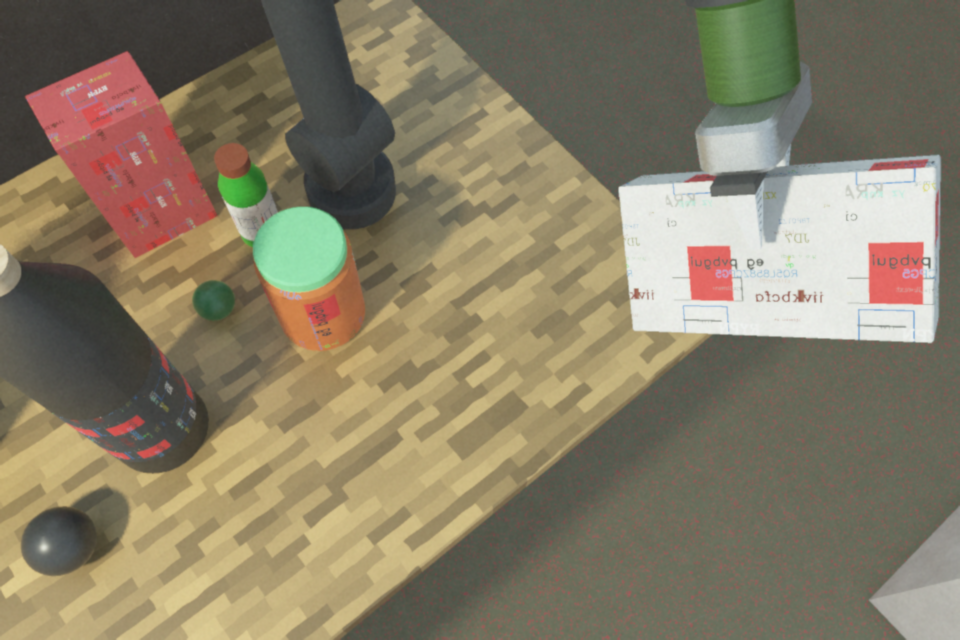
Looking at point [132, 207] and the box at pixel [808, 261], the camera sits closer to the box at pixel [808, 261].
The jar at pixel [310, 277] is at a depth of 66.2 centimetres.
The bottle at pixel [244, 190] lies at roughly 74.2 centimetres from the camera.
